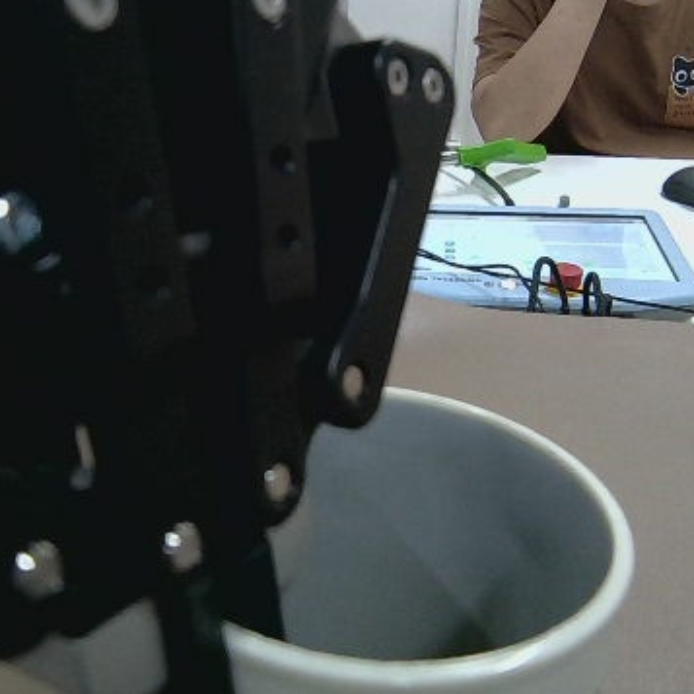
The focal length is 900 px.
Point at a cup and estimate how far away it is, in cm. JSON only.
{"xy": [453, 560], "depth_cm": 16.7}
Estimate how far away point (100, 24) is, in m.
0.099
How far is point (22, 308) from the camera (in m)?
0.109
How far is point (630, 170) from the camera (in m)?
1.208
